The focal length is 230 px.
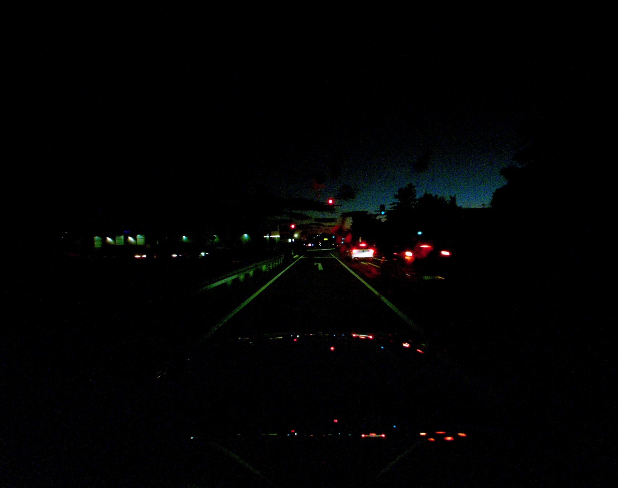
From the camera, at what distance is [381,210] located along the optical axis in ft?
100

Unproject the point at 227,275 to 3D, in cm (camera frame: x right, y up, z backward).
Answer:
(-252, -95, -678)

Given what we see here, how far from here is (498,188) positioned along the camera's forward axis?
51048mm

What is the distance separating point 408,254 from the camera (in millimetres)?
7601

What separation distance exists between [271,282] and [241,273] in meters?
1.55

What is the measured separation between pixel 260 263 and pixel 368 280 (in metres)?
4.94

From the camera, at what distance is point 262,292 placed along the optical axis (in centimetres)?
718

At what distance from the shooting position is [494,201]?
51907mm

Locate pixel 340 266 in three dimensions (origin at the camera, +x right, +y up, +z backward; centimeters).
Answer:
(170, -149, -1474)

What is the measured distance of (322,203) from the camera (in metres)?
27.3

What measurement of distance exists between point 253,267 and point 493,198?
6174 cm

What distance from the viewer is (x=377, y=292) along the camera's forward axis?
701 cm

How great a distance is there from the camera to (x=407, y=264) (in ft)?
24.6

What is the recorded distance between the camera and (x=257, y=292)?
7.17 m

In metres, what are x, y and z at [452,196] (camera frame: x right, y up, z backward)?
(20.08, 6.49, -33.29)

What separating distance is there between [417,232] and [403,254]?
38.3 m

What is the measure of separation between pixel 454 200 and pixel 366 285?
32.2 meters
